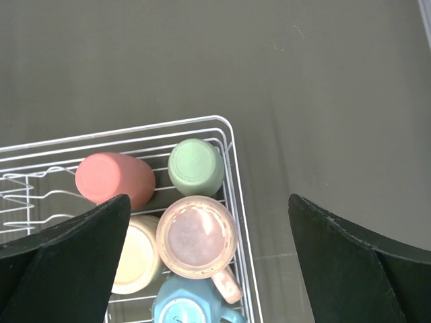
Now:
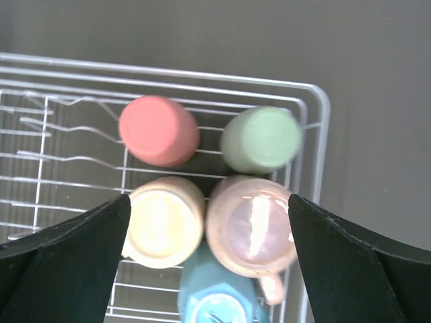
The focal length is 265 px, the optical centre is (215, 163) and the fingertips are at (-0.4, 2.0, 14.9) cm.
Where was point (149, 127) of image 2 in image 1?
[98, 177]
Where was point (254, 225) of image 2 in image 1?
[193, 234]
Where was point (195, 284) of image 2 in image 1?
[160, 296]
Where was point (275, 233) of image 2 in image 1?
[211, 236]
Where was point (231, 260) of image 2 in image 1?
[179, 267]
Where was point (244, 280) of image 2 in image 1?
[199, 282]
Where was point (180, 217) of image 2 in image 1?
[138, 244]
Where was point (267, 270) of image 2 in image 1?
[210, 268]
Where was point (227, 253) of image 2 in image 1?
[176, 261]
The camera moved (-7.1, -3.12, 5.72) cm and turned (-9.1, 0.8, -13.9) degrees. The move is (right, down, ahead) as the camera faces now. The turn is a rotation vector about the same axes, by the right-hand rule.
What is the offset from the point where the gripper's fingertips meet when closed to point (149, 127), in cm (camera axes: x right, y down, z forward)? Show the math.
In image 1: (98, 177)
Lens distortion: small
With the camera's turn undone = (98, 177) rotated by (9.1, -0.8, 13.9) degrees = (97, 106)
Shift in x = 97 − 149 = -52 px
Pixels from centre = 97 − 215 = -118 px
Depth = (focal length × move right − pixels from centre × move ahead) ÷ shift = (265 × (-7.1) − (-118) × 5.72) ÷ (-52) = (-1881.5 − (-674.96)) ÷ (-52) = -1206.54 ÷ (-52) = 23.2 cm
Right of the camera = (x − centre x) × depth ÷ focal length = (149 − 215) × 23.2 ÷ 265 = -5.8 cm
Down from the camera = (y − centre y) × depth ÷ focal length = (127 − 163) × 23.2 ÷ 265 = -3.2 cm
Offset = (right, down, depth) − fingertips = (-5.8, -3.2, 23.2) − (-0.4, 2.0, 14.9) = (-5.4, -5.2, 8.3) cm
Is that point where the fingertips would close? no
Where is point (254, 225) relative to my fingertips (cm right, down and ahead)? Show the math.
In image 1: (193, 234)
Lens distortion: small
With the camera's turn undone = (193, 234) rotated by (9.1, -0.8, 13.9) degrees = (179, 183)
Shift in x = 179 − 254 = -75 px
Pixels from centre = 179 − 215 = -36 px
Depth = (focal length × move right − pixels from centre × move ahead) ÷ shift = (265 × (-7.1) − (-36) × 5.72) ÷ (-75) = (-1881.5 − (-205.92)) ÷ (-75) = -1675.58 ÷ (-75) = 22.3 cm
Right of the camera = (x − centre x) × depth ÷ focal length = (254 − 215) × 22.3 ÷ 265 = 3.3 cm
Down from the camera = (y − centre y) × depth ÷ focal length = (225 − 163) × 22.3 ÷ 265 = 5.2 cm
Offset = (right, down, depth) − fingertips = (3.3, 5.2, 22.3) − (-0.4, 2.0, 14.9) = (3.7, 3.2, 7.4) cm
Is that point where the fingertips would close? no
